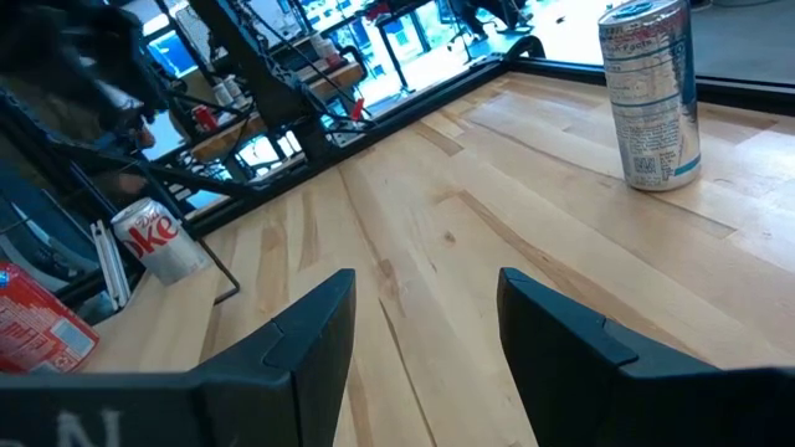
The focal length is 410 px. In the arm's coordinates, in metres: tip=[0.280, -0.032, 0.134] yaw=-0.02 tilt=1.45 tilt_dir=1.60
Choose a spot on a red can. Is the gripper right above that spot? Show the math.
Red can: pixel (47, 339)
Spot straight below the gripper: below the image
Gap right in the image ≈ -0.381 m
Gap up in the image ≈ 0.182 m
Image right, in the arm's axes = (cos(yaw), sin(yaw)) = (cos(-0.02), sin(-0.02)) = (1.000, -0.020)
Image up, in the arm's axes = (-sin(yaw), cos(yaw)) = (0.020, 1.000)
Move = gap right · image right + gap up · image up = -0.381 · (1.000, -0.020) + 0.182 · (0.020, 1.000) = (-0.377, 0.190) m
New position = tip + move = (0.280, -0.032) + (-0.377, 0.190) = (-0.097, 0.158) m
Distance to move = √((-0.377)² + 0.190²) = 0.422 m
Lined up (within 0.02 m)? 0.422 ≥ 0.02, so no
